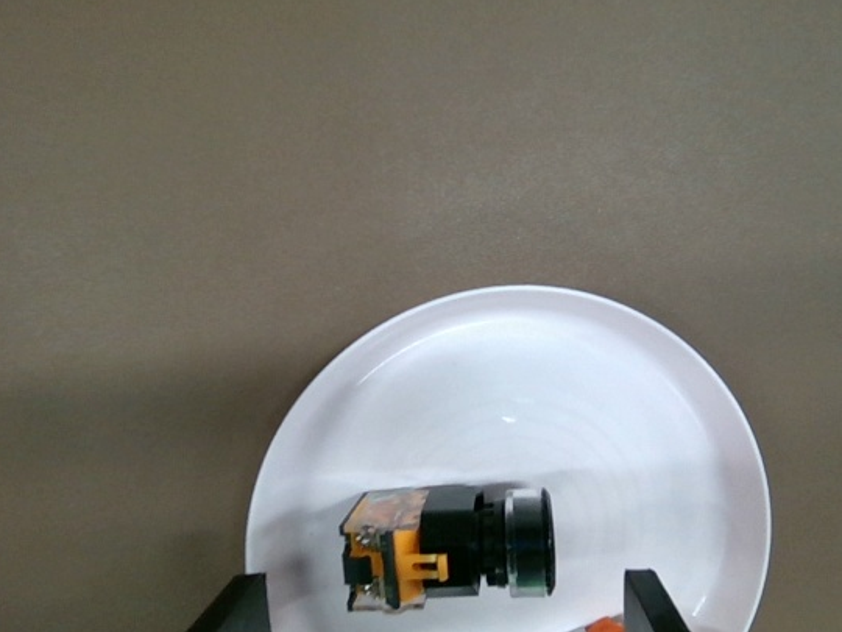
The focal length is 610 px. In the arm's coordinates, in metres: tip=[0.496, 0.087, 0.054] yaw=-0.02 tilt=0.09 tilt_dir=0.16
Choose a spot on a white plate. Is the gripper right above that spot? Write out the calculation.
White plate: at (555, 390)
Spot straight below the gripper: (443, 553)
Gap right in the picture: about 0.042 m
Gap up in the picture: about 0.044 m
Picture right, in the arm's axes = (cos(yaw), sin(yaw)) = (cos(-0.02), sin(-0.02)) = (1.000, -0.020)
Picture up, in the arm's axes = (-sin(yaw), cos(yaw)) = (0.020, 1.000)
Move = gap right * picture right + gap up * picture up = 0.042 * (1.000, -0.020) + 0.044 * (0.020, 1.000) = (0.043, 0.043) m
New position = tip + move = (0.496, 0.087) + (0.043, 0.043) = (0.539, 0.130) m
Length of the move = sqrt(0.043^2 + 0.043^2) = 0.061 m
Lined up (within 0.02 m)? 0.061 >= 0.02, so no
